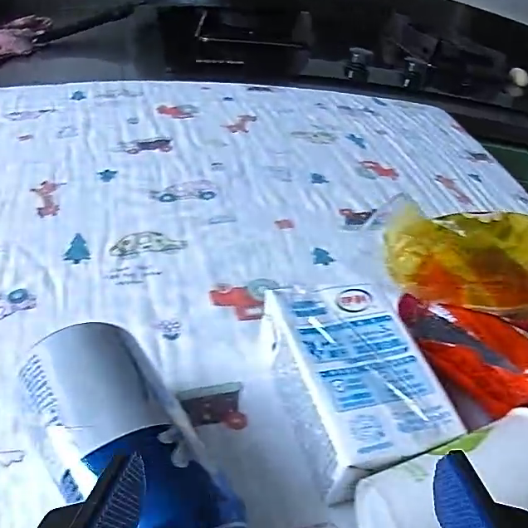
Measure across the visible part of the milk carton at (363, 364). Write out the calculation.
True size ≈ 7.2 cm
Endpoints: (287, 410), (411, 337)
Size in the image = √((411 - 287)² + (410 - 337)²) = 144 px
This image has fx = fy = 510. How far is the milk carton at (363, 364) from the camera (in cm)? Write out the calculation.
Distance from the camera = focal length × true size / size in the image = 510 × 7.2 / 144 = 25.5 cm
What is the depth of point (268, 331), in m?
0.269
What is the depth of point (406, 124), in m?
0.583
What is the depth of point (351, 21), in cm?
103.9
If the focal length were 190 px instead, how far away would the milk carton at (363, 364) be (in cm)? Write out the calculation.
Distance from the camera = focal length × true size / size in the image = 190 × 7.2 / 144 = 9.5 cm
